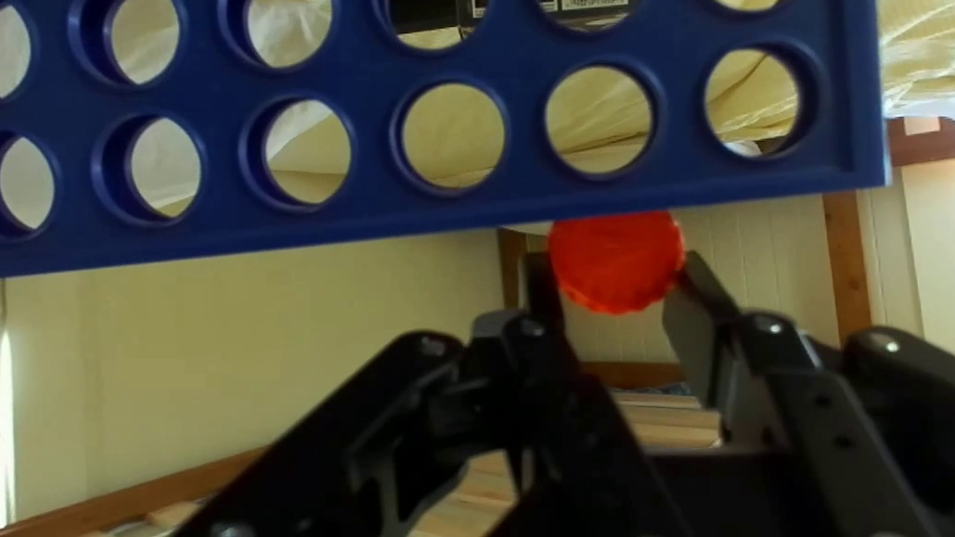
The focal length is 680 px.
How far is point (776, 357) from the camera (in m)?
0.113
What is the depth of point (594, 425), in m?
0.092
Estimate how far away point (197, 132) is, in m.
0.153
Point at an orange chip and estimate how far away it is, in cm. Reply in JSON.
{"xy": [618, 255], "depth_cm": 15.3}
